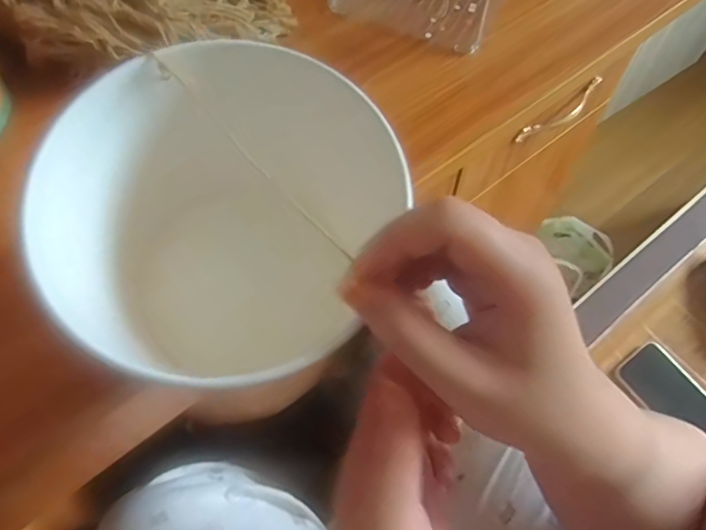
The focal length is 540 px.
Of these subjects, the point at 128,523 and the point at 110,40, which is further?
the point at 128,523

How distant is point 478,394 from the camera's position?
211 millimetres

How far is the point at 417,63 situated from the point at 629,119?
1.399 meters

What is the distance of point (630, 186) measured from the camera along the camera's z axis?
1715 millimetres

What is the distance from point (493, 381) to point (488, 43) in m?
0.389

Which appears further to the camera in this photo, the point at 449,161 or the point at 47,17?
the point at 449,161

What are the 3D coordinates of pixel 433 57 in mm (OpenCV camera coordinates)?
(72, -185, 465)

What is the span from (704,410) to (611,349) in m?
0.117

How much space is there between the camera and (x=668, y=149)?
160.6 centimetres

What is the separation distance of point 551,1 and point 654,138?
3.993ft

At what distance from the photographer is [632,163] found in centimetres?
167.1

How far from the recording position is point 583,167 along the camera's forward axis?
1739mm

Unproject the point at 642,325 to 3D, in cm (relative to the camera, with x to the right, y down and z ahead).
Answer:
(38.1, 7.6, 71.6)

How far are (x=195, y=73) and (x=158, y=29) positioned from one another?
0.570ft

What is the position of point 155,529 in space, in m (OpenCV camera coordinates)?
(-0.173, 0.229, 0.509)

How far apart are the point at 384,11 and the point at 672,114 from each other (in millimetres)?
1417

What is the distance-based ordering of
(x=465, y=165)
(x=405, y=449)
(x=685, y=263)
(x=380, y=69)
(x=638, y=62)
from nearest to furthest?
(x=405, y=449) → (x=380, y=69) → (x=465, y=165) → (x=685, y=263) → (x=638, y=62)

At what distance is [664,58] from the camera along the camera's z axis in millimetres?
1402

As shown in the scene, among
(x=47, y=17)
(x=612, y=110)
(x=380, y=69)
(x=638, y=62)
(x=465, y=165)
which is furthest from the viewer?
(x=612, y=110)

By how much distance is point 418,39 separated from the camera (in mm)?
465

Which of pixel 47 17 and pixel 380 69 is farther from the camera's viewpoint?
pixel 380 69

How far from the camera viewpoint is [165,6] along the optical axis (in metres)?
0.402

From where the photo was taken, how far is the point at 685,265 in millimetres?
732
